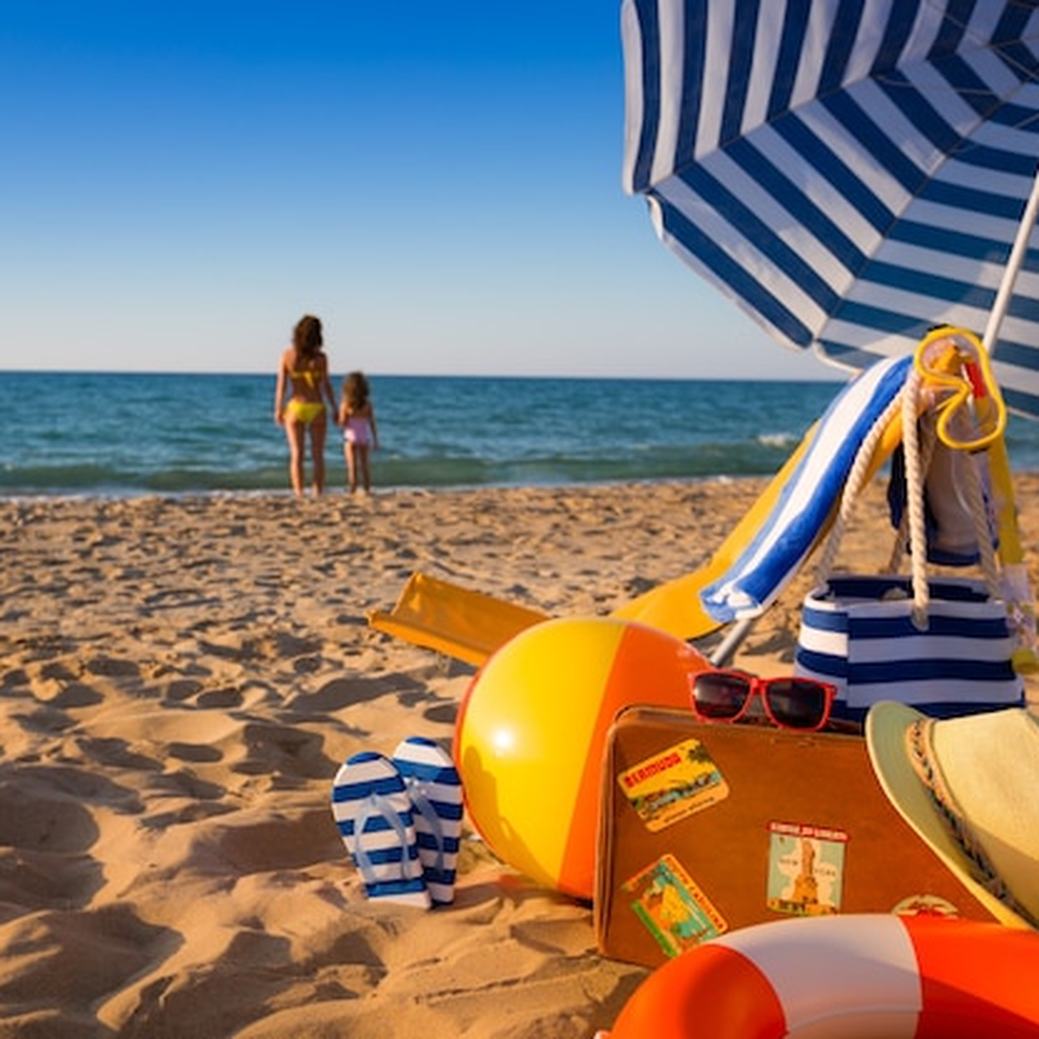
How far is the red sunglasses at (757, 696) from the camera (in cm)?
223.6
